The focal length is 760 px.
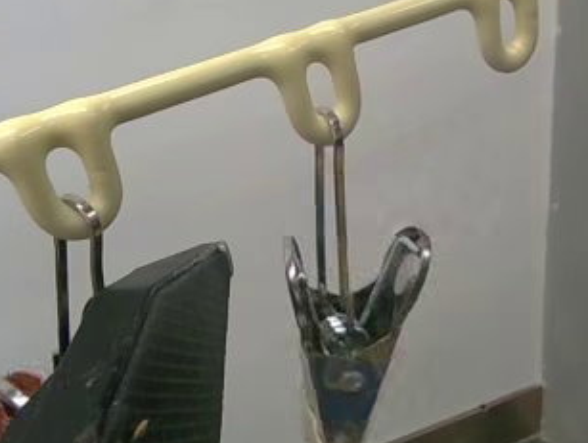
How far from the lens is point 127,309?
84 mm

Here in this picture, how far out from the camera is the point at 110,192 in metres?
0.100

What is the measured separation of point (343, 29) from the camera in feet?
0.327

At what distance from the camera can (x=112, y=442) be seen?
0.068m

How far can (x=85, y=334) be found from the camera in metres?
0.081

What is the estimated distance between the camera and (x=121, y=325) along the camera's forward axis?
0.267 feet

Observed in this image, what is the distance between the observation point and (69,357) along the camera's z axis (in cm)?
7.8
